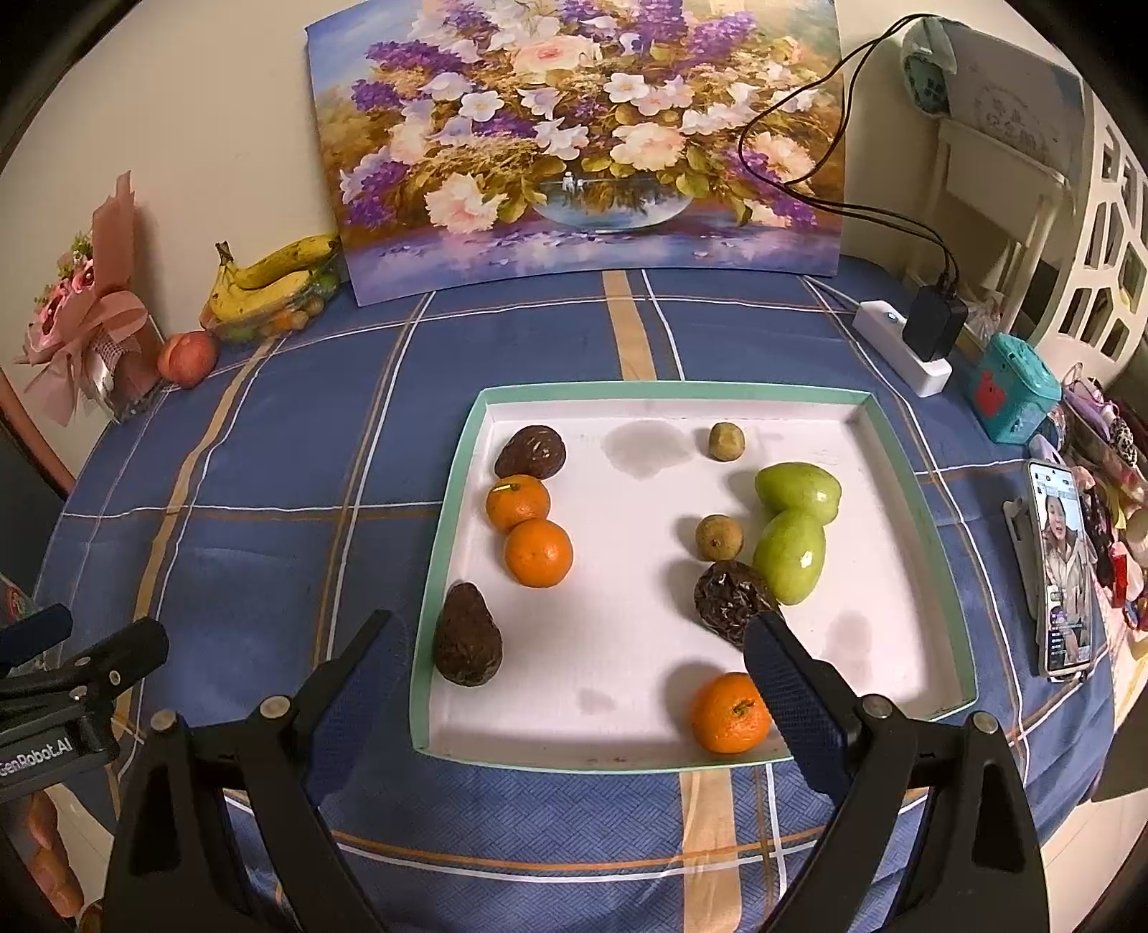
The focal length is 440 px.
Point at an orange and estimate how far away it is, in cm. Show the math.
Position in the image: (539, 552)
Opposite edges: (539, 518), (539, 587)
Apparent size = 587 − 518 = 69 px
True size ≈ 3.5 cm
Distance from the camera = focal length × true size / apparent size = 440 × 3.5 / 69 = 22.3 cm
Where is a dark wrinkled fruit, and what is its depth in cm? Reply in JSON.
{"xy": [468, 639], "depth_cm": 19.1}
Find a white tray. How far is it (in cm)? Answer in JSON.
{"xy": [608, 656], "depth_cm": 20.9}
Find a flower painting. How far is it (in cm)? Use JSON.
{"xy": [492, 137], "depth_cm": 33.1}
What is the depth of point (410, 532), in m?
0.26
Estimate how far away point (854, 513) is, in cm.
24.2
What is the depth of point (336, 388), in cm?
35.4
